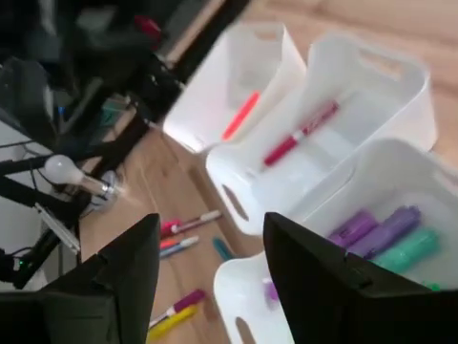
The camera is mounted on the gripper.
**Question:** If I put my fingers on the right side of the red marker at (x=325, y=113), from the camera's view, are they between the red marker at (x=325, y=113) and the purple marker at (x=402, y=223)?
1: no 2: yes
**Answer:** 2: yes

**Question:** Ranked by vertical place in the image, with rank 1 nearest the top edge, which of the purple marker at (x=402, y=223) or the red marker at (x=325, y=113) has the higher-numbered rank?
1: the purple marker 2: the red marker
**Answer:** 1: the purple marker

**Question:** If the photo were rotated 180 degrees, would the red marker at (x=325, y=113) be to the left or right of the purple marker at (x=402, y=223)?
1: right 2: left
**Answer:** 1: right

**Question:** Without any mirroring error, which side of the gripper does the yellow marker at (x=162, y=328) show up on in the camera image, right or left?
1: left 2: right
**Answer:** 1: left

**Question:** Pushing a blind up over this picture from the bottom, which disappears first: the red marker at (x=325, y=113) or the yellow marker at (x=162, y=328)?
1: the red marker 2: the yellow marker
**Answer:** 2: the yellow marker

